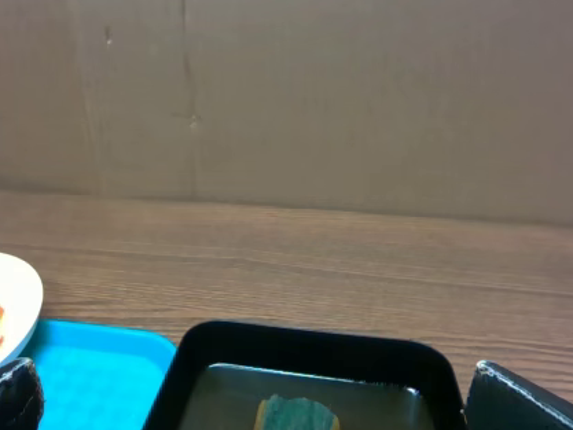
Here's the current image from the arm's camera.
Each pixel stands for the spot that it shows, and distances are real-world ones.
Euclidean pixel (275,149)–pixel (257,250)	152 mm
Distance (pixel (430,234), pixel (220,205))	285 mm
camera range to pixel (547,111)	549 mm
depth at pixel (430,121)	565 mm
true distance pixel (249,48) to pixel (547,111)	362 mm
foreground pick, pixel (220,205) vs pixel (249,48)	Pixel (249,48)
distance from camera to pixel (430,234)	577 mm
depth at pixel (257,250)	521 mm
